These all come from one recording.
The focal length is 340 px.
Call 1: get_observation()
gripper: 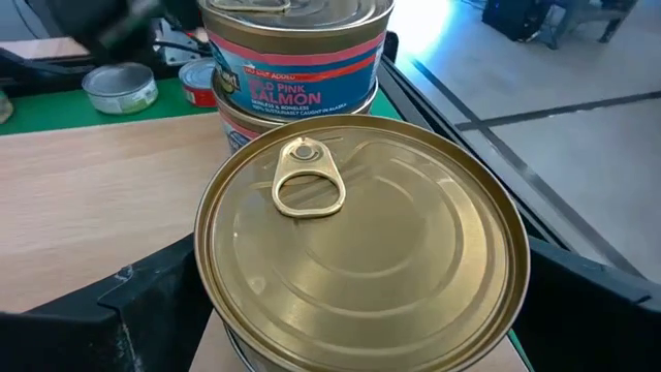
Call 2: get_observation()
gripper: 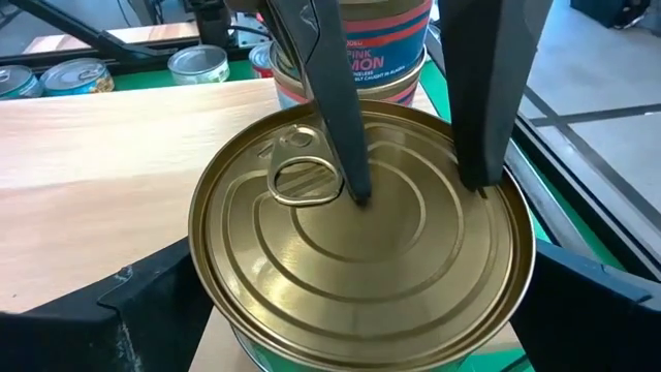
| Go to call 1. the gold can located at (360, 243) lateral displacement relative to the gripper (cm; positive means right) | -0.3 |
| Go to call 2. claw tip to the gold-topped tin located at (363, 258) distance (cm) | 3.3 |
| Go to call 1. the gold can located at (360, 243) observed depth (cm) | 8.4 |
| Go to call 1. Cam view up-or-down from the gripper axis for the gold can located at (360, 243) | up |
